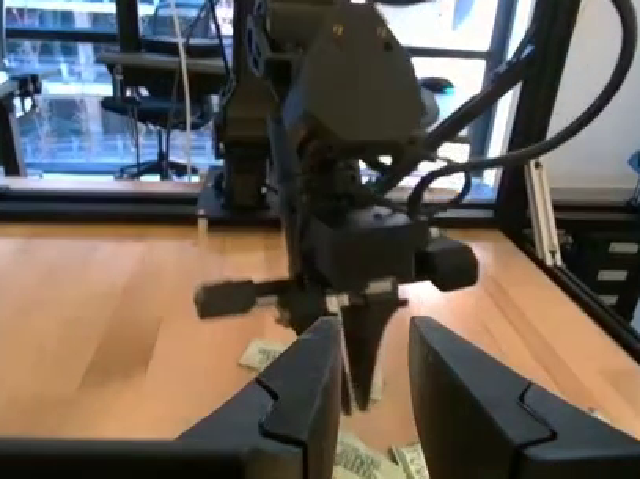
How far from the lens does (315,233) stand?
293mm

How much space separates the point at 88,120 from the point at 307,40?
3.155 meters

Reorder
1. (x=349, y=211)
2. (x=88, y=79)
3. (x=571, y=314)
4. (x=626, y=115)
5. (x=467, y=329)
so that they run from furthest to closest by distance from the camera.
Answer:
1. (x=626, y=115)
2. (x=88, y=79)
3. (x=571, y=314)
4. (x=467, y=329)
5. (x=349, y=211)

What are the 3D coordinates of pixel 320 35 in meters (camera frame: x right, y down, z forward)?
(0.000, -0.103, 0.260)

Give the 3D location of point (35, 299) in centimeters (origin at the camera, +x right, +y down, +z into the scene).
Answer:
(-27.2, 5.7, 47.8)

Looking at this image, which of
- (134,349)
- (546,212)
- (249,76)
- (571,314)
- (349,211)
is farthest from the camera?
(546,212)

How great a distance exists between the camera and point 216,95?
1.076m

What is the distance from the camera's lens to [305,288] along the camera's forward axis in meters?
0.314

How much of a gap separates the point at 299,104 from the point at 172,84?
90.1 centimetres

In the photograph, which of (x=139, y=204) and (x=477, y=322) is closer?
(x=477, y=322)

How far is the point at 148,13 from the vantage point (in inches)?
44.59

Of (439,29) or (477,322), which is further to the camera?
(439,29)

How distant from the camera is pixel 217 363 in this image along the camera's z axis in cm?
41.3

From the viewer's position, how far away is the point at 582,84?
312.1 cm

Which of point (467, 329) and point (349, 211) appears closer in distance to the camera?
point (349, 211)

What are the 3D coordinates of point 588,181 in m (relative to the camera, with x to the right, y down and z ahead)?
(1.784, -0.385, 3.400)

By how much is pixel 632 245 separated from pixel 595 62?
283.8cm

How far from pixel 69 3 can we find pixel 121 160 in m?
0.917

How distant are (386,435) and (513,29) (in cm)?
335.2

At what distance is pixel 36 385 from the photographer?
1.226 ft

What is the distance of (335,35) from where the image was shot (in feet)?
0.857

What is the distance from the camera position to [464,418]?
0.232ft

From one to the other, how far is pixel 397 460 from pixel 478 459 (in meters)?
0.294
